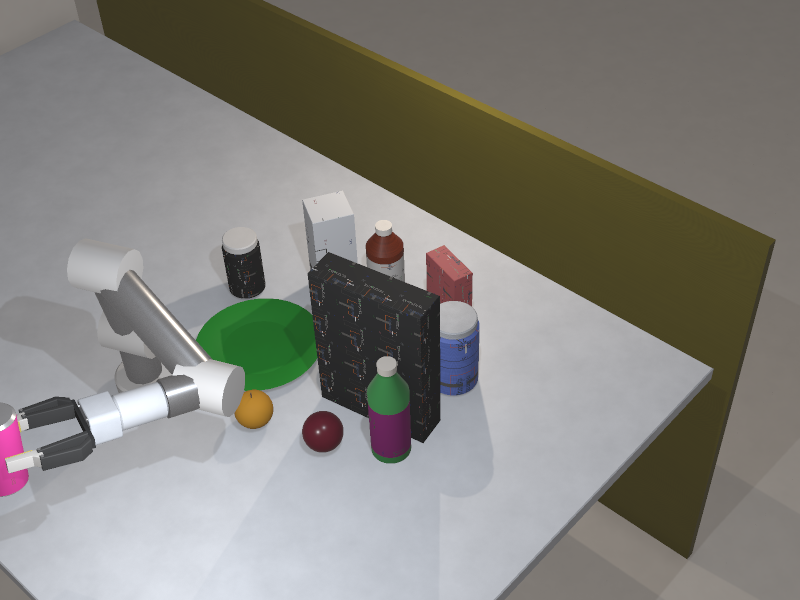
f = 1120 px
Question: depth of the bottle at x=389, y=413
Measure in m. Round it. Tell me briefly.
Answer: It's about 1.7 m away.

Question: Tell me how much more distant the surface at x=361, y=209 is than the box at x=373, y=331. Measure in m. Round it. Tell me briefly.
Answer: Roughly 0.6 m.

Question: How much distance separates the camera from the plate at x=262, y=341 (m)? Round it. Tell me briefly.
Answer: Its depth is about 2.0 m.

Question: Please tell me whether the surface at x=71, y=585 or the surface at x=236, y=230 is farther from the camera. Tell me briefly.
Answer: The surface at x=236, y=230 is the more distant one.

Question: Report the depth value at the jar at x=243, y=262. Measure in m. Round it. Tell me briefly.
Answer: It's 2.0 m away.

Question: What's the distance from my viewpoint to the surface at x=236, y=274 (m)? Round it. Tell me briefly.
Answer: The depth is 2.0 m.

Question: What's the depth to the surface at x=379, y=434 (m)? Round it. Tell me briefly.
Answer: Maybe 1.7 m.

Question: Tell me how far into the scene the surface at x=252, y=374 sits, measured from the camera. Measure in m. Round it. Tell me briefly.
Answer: 1.9 m.

